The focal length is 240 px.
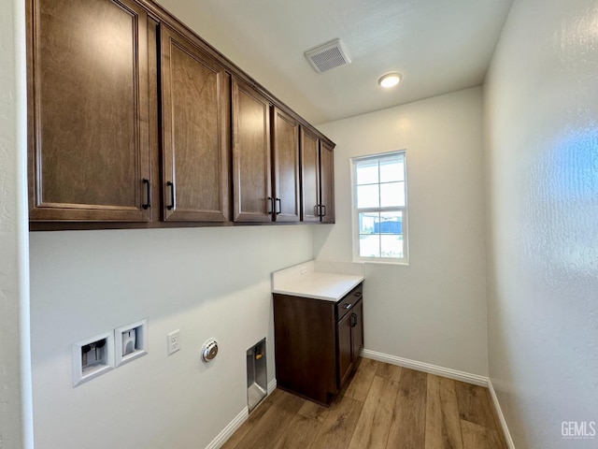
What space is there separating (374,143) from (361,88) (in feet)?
2.04

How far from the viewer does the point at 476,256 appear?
85.7 inches

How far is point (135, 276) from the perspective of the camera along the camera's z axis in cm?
122

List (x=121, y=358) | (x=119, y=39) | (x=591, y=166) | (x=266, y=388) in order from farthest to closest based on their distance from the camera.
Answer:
(x=266, y=388), (x=121, y=358), (x=119, y=39), (x=591, y=166)

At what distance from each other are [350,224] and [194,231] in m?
1.75

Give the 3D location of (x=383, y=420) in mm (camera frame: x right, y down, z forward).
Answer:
(633, 1465, 1812)

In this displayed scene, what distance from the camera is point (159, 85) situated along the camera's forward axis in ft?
3.37

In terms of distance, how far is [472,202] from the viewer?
2.18 metres

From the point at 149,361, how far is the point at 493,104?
9.06ft

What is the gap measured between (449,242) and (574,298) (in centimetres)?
150

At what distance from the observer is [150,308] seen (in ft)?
4.21

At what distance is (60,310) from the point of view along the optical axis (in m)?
0.97

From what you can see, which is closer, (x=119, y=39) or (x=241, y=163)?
(x=119, y=39)

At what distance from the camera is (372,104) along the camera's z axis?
7.99 feet

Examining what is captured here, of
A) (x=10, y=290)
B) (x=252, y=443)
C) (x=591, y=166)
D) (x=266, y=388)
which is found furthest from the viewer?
(x=266, y=388)

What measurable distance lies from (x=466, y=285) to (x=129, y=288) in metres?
2.59

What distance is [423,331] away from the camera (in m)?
2.38

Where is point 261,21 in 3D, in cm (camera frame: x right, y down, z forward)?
(-22, -118, 141)

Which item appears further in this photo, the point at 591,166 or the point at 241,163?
the point at 241,163

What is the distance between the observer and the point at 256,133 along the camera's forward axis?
1.60 metres

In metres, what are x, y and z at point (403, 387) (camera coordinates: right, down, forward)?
(0.93, 1.46, 2.17)

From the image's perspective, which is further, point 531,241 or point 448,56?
point 448,56

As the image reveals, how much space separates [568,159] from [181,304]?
1884mm
